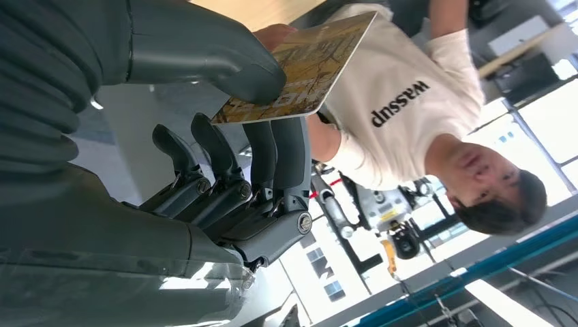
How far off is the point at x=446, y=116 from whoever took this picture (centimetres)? Approximately 75.2 cm
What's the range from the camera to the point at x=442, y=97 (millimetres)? Approximately 753 mm
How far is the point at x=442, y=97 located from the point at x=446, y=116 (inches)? Approximately 1.9 in
